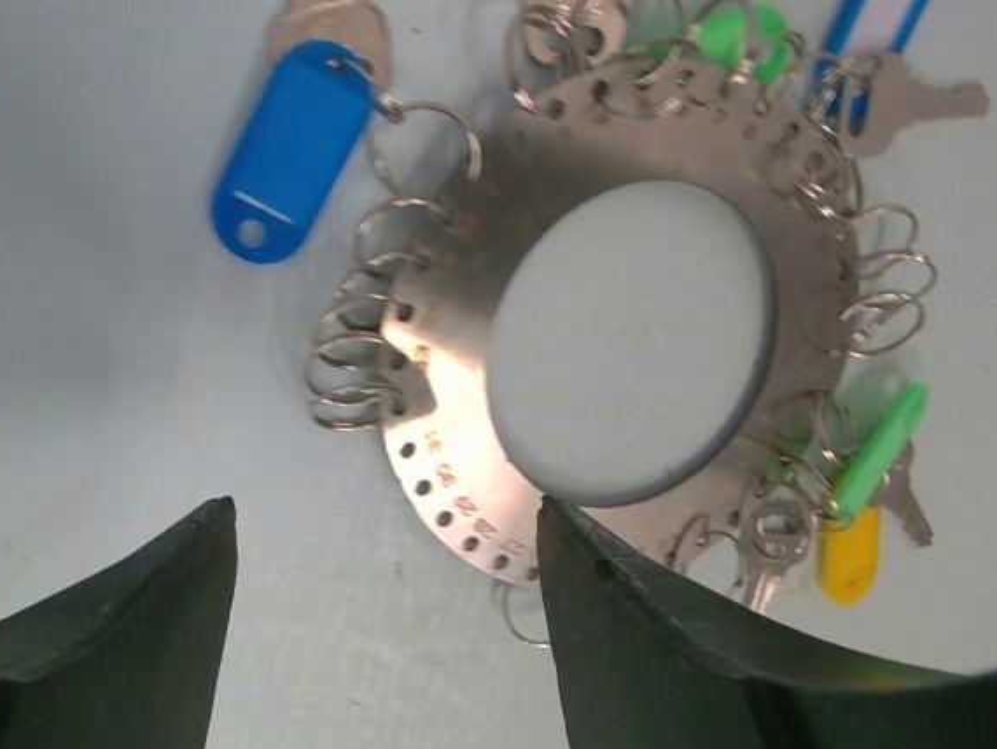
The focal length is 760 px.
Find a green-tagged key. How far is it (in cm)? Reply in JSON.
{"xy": [870, 468], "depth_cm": 21.9}
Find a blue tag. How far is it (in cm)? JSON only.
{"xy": [313, 112], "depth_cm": 15.6}
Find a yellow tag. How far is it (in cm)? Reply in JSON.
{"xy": [849, 546], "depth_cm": 23.6}
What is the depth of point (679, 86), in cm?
17.6
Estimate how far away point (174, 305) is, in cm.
16.4
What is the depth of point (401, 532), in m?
0.196
